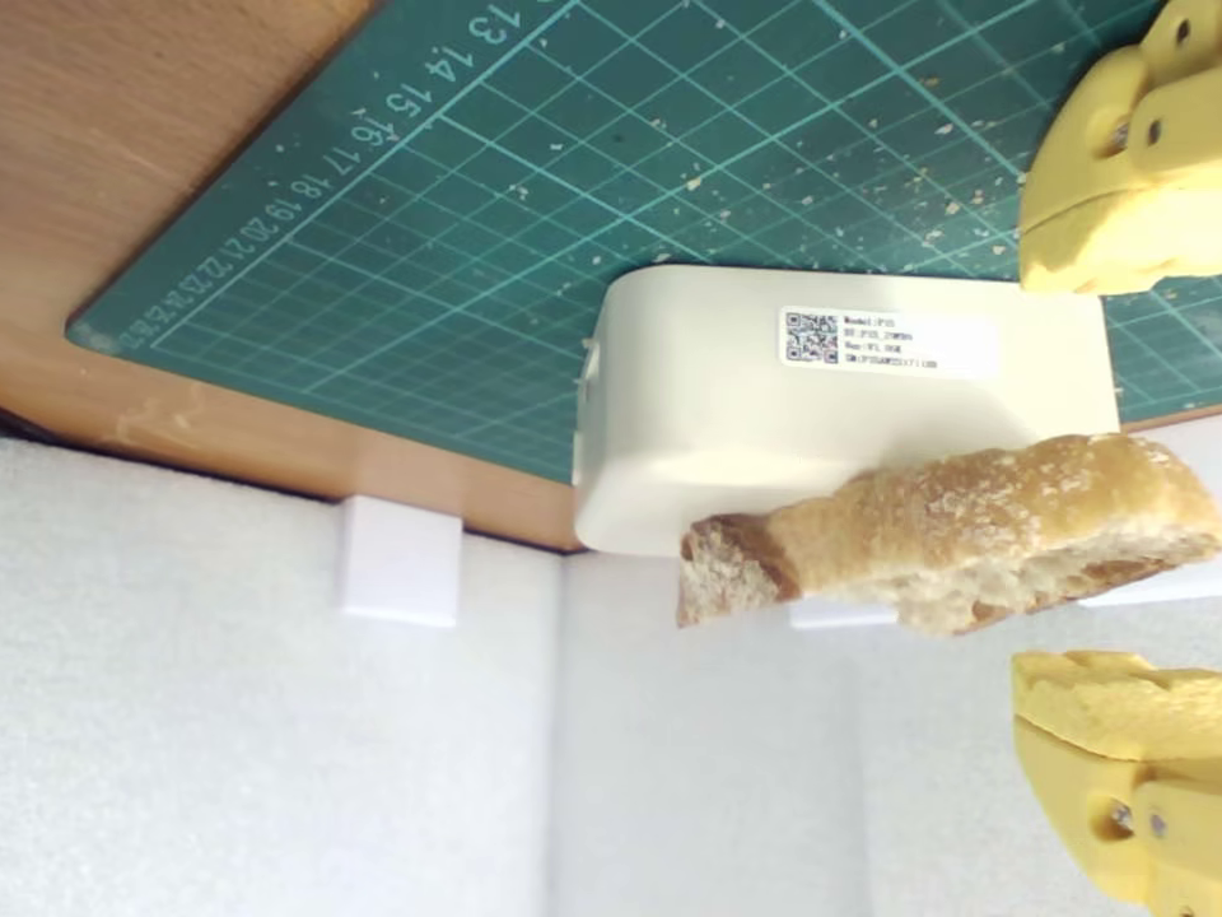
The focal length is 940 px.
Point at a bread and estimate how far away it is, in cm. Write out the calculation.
Position in the image: (951, 535)
Edges: (680, 591), (1213, 500)
Apparent span = √((1213 − 680)² + (591 − 500)²) = 541 px
Actual span ≈ 13.6 cm
Distance = focal length × actual span ÷ apparent span = 940 × 13.6 ÷ 541 = 23.6 cm
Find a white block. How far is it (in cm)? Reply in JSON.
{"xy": [742, 406], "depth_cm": 24.9}
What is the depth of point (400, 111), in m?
0.207
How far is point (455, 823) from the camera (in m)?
0.552
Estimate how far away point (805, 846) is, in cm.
46.4
